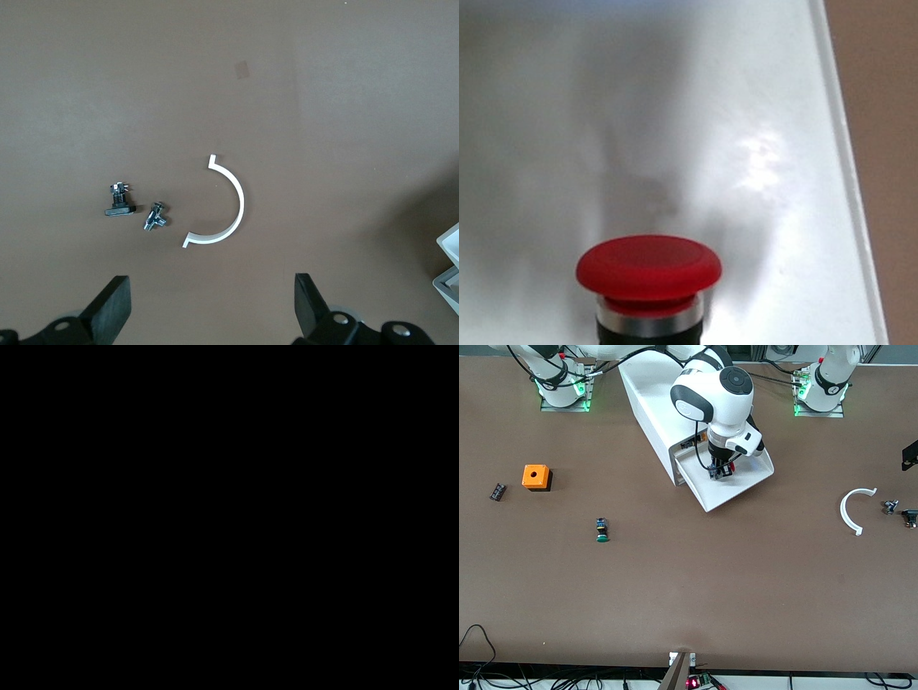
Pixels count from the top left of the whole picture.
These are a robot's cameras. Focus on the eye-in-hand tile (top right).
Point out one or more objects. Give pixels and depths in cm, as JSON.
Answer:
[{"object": "red cap", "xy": [649, 268], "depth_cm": 12.7}]

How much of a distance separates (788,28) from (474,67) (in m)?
0.115

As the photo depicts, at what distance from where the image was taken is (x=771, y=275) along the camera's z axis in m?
0.193

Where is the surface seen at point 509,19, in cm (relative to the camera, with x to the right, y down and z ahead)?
(-6.5, -5.5, 18.5)

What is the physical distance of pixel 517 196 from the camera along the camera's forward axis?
189mm

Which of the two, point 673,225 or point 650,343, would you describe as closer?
point 650,343

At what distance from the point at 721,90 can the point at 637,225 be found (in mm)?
60

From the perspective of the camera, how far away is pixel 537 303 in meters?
0.192

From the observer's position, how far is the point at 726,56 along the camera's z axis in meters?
0.187

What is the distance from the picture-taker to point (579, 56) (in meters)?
0.186

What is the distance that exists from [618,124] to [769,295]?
0.089 meters

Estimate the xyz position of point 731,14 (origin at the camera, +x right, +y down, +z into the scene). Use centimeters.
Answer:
(1.6, -5.7, 18.6)

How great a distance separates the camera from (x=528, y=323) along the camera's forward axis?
19.2cm

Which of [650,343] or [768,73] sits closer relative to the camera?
[650,343]

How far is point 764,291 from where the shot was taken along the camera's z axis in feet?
0.637

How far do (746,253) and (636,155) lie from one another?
0.057 m

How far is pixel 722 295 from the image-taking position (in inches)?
7.62
